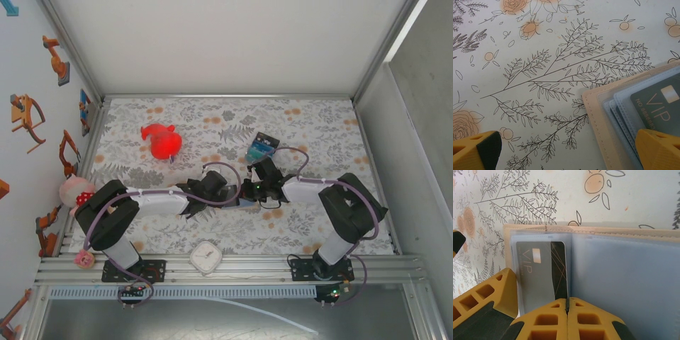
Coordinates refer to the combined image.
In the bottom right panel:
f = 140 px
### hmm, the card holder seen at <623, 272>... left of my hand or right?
right

